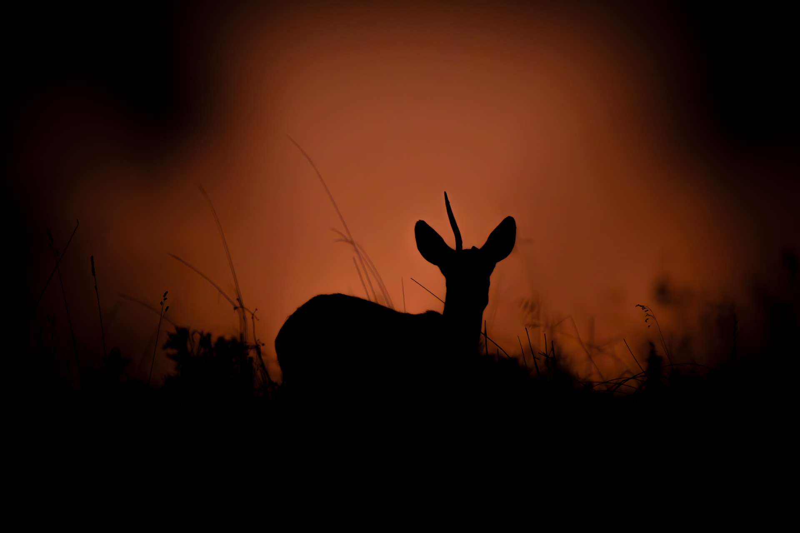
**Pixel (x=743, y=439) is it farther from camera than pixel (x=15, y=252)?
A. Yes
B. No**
B

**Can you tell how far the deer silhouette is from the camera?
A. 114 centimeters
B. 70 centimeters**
A

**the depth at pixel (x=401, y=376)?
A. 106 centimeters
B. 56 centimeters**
A

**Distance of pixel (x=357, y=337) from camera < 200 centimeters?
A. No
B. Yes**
B

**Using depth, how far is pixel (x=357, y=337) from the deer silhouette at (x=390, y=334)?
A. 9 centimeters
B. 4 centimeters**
A

